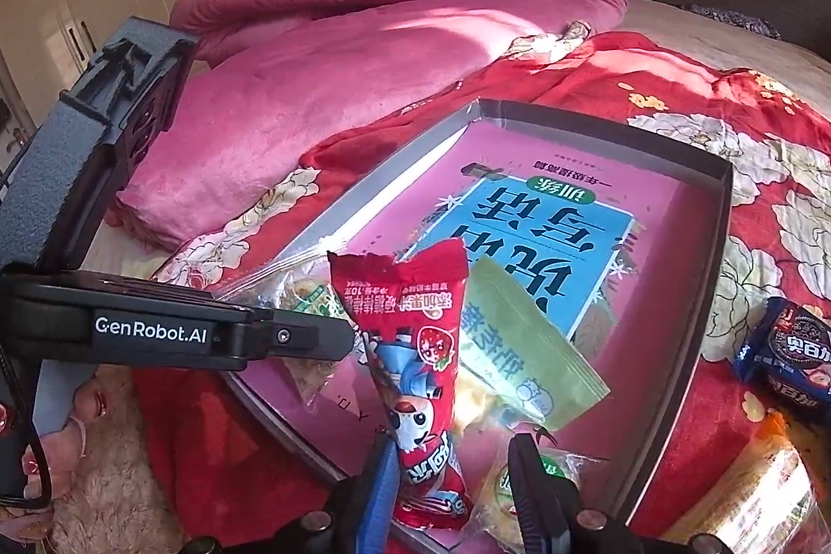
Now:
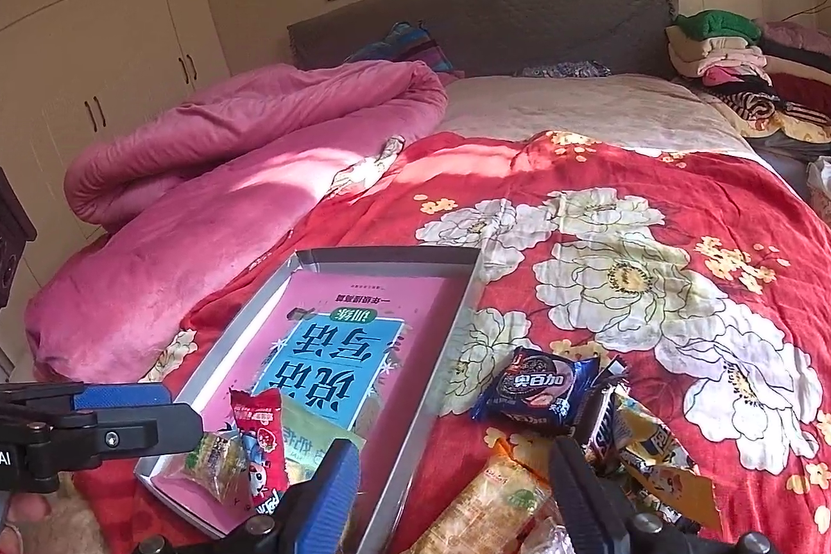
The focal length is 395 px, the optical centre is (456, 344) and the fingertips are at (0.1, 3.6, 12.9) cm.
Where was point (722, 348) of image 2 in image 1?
out of view
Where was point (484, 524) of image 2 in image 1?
[759, 531]
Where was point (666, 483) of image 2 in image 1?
out of view
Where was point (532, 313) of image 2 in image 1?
[780, 261]
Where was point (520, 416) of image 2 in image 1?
[789, 390]
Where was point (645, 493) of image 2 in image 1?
out of view
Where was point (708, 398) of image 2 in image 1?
out of view
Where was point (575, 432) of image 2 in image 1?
out of view
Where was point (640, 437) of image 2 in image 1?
out of view
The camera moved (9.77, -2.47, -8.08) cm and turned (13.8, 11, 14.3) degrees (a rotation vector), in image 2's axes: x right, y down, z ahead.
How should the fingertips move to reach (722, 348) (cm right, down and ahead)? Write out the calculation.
Same point in image 1: out of view, so can't triangulate
Estimated depth ≈ 24.0 cm
Right of the camera ≈ 19.4 cm
Down from the camera ≈ 0.3 cm
Offset = (right, down, depth) - fingertips = (19.4, 0.3, 24.0) - (0.1, 3.6, 12.9) = (19.3, -3.3, 11.1) cm
Between the fingers? no
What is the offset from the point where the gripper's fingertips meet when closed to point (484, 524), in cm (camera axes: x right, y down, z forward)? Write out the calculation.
Same point in image 1: (759, 531)
Lens distortion: too large to triangulate
Estimated depth ≈ 18.9 cm
Right of the camera ≈ 1.5 cm
Down from the camera ≈ 9.3 cm
Offset = (right, down, depth) - fingertips = (1.5, 9.3, 18.9) - (0.1, 3.6, 12.9) = (1.4, 5.7, 6.0) cm
Between the fingers? no
